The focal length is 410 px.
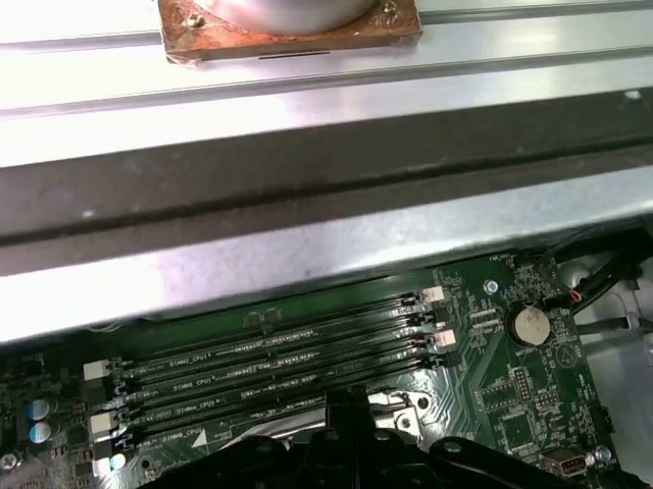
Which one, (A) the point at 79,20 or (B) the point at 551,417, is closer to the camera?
(B) the point at 551,417

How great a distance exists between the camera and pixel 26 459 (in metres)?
0.16

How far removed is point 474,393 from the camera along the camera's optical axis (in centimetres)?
20.0

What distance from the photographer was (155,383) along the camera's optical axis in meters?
0.17

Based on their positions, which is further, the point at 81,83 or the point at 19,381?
the point at 81,83

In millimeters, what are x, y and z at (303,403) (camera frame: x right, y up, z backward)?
(-10, -71, -184)

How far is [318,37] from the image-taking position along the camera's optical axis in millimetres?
241

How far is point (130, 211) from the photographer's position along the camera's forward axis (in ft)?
0.14

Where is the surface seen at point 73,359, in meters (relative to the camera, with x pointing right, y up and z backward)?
(-0.108, -0.048, -0.173)

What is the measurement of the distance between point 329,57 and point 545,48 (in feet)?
0.50

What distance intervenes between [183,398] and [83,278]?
0.498 ft

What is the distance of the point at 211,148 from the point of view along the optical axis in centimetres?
4.6

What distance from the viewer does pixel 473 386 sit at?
0.658 ft

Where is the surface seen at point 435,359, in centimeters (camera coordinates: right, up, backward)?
(5.1, -5.1, -18.6)

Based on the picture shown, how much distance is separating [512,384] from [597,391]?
49 millimetres

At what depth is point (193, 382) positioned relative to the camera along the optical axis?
17.8cm

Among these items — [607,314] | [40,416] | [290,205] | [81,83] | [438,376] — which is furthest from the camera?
[607,314]

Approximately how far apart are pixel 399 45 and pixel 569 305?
0.18 m

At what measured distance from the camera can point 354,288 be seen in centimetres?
19.9

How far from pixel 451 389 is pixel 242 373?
102 mm

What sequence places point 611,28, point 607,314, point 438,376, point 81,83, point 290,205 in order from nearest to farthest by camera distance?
point 290,205
point 438,376
point 81,83
point 607,314
point 611,28

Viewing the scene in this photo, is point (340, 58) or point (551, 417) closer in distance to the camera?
point (551, 417)

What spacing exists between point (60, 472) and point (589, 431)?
0.25 meters
